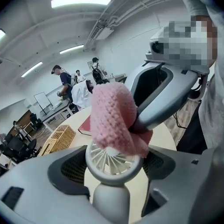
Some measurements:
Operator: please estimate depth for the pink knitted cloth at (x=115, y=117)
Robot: roughly 2.1 in
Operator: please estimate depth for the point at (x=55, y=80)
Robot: roughly 128.5 in
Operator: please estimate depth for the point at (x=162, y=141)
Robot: roughly 9.2 in
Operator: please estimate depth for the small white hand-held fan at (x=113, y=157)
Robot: roughly 1.9 in
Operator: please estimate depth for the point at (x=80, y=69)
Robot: roughly 149.4 in
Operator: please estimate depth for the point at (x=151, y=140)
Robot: roughly 10.2 in
